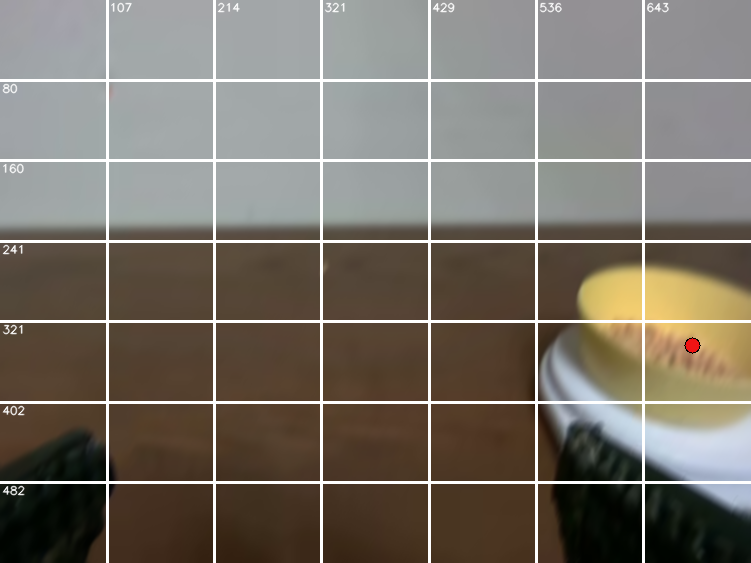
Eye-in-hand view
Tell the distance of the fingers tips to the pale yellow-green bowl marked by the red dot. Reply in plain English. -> Measured at the fingertips, my distance to the pale yellow-green bowl marked by the red dot is 33.4 cm.
